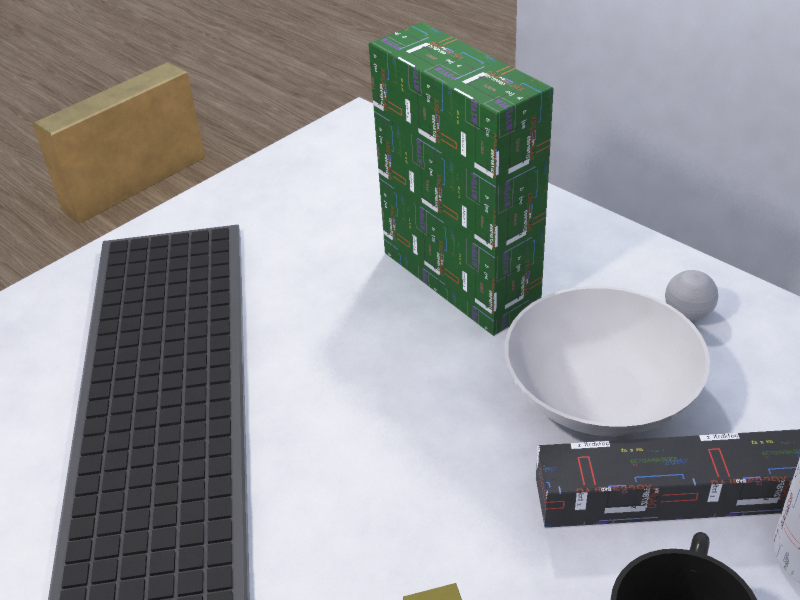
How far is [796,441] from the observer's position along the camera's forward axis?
674 mm

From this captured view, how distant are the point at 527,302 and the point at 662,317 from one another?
114 mm

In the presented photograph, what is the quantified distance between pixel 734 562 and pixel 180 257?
53.9 centimetres

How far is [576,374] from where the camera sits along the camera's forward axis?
2.559 feet

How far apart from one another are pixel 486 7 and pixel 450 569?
3.061 metres

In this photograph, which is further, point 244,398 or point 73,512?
point 244,398

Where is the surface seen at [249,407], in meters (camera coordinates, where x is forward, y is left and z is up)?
(0.777, 0.119, -0.085)

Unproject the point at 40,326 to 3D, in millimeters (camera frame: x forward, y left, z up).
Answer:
(864, 317, -23)

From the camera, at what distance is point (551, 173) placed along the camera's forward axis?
4.673ft

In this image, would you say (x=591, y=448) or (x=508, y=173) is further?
(x=508, y=173)

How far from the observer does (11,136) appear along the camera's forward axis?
9.657 feet

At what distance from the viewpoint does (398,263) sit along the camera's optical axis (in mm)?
904

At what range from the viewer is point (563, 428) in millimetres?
743

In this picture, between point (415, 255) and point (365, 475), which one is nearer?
point (365, 475)

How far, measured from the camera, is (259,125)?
2918mm

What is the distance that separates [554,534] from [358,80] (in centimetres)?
258.3

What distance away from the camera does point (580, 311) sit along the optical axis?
79.9 cm
